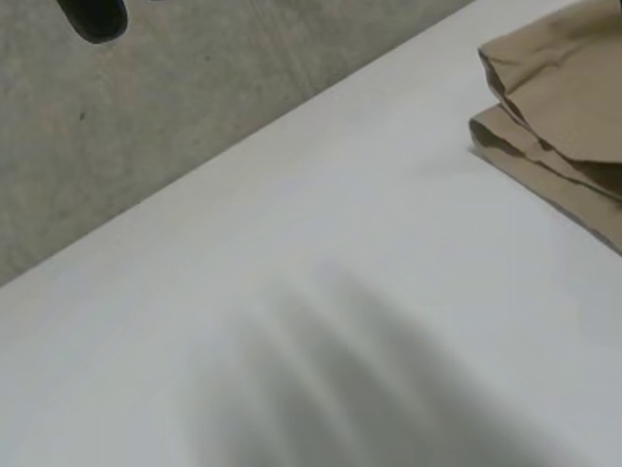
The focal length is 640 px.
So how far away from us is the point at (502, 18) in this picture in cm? 62.8 centimetres
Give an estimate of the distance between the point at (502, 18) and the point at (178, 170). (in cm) 36.3 centimetres
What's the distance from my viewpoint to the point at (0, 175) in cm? 59.9 centimetres
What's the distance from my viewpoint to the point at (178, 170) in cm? 65.4 centimetres
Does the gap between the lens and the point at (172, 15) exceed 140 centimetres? no
